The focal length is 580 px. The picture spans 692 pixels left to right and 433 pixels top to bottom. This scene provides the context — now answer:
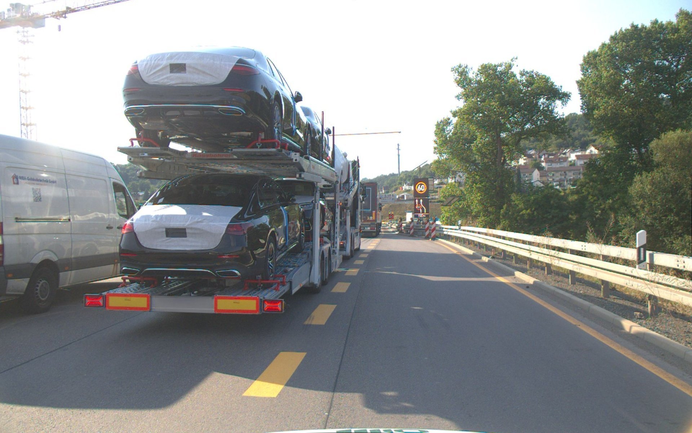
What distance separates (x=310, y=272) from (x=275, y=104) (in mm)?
3469

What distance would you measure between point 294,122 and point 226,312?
355 centimetres

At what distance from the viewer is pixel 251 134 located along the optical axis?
291 inches

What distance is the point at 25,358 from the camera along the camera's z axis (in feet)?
20.5

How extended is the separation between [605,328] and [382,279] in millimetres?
6505

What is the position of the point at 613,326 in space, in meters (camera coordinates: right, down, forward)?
(3.54, 1.46, 7.87)

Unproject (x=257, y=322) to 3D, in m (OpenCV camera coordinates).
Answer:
(-1.32, 1.46, 8.14)

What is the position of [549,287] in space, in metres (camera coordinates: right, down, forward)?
(3.92, 1.41, 11.55)

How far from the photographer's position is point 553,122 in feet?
252

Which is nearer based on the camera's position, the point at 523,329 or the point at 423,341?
the point at 423,341

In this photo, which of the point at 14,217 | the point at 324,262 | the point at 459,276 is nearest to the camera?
the point at 14,217

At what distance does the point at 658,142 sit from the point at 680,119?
23.2 ft

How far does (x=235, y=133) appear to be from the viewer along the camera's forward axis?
25.2ft

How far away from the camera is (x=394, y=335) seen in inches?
288

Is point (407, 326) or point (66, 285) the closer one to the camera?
point (407, 326)

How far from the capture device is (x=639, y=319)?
797cm

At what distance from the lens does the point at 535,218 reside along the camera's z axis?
76.9 m

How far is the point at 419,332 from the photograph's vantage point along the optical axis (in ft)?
24.6

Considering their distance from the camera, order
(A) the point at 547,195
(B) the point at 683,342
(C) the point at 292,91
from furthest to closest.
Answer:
(A) the point at 547,195 > (C) the point at 292,91 > (B) the point at 683,342

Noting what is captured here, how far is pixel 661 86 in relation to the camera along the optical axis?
2612 inches

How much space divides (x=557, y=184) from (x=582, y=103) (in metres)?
10.5

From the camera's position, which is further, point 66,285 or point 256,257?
point 66,285

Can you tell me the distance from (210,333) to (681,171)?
218ft
